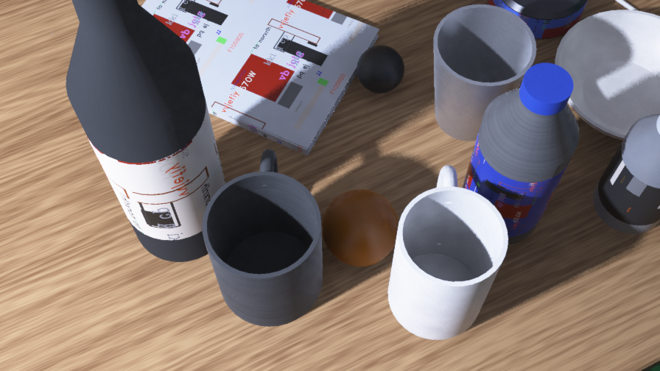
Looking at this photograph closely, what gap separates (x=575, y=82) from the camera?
688 millimetres

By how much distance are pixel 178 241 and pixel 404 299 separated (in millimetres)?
167

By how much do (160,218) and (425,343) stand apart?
0.21 metres

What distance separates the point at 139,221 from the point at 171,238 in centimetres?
2.7

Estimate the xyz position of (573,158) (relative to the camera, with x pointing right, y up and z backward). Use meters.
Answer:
(0.197, 0.022, -0.663)

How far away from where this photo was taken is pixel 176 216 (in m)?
0.56

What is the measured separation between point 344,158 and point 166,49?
24.4 cm

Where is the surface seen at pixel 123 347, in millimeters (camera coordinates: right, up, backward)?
(-149, -117, -589)

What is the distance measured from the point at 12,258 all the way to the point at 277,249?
0.20 metres

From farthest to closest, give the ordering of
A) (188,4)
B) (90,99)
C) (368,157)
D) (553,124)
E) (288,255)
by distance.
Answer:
(188,4) > (368,157) > (288,255) > (553,124) > (90,99)

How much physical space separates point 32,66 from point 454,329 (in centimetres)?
42.3

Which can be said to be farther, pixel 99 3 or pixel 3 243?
pixel 3 243

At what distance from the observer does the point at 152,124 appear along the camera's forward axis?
458 mm

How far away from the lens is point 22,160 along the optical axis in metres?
0.66

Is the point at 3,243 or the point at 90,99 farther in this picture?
the point at 3,243

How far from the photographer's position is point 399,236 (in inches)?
20.26

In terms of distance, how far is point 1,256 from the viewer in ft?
2.04

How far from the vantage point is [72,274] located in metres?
0.62

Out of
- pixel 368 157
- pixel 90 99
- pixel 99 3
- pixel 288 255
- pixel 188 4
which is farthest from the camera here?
pixel 188 4

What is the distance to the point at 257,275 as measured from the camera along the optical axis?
1.690 ft

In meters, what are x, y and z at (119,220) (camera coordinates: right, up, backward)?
(-0.164, -0.027, -0.637)

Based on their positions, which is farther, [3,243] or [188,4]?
[188,4]

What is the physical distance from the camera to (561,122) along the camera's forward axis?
511 mm
